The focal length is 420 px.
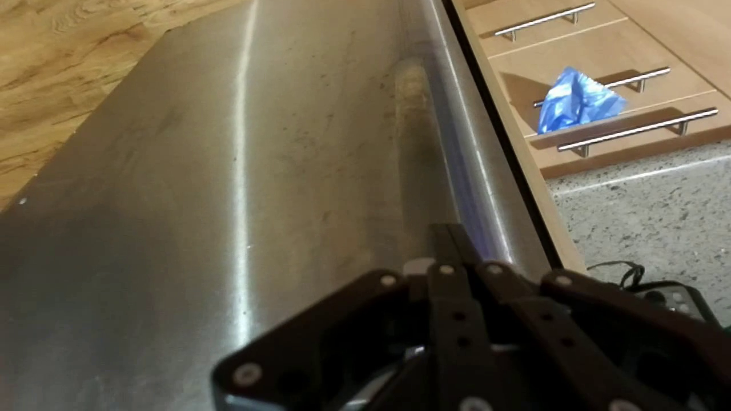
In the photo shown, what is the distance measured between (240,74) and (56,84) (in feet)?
3.392

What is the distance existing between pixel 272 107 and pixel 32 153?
1.490 metres

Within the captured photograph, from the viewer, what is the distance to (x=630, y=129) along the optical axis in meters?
0.596

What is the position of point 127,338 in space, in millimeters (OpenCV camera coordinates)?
(-212, 116, 368)

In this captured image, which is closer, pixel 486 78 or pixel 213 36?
pixel 486 78

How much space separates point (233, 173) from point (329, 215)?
0.180 metres

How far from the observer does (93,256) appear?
48.6 centimetres

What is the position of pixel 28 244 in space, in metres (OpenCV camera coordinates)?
(-0.465, 0.051, 0.574)

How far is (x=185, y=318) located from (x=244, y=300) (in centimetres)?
5.7

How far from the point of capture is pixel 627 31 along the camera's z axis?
821mm

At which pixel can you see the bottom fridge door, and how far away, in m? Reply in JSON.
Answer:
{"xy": [308, 170], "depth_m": 0.446}

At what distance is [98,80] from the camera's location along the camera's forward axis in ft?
4.492

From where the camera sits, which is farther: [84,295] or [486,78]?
[486,78]

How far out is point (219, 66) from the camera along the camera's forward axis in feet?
2.693

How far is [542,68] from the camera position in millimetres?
818

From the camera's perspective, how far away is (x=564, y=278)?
0.120 m

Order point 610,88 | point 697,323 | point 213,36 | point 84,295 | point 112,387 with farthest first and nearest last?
point 213,36 → point 610,88 → point 84,295 → point 112,387 → point 697,323

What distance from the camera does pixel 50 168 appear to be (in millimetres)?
747
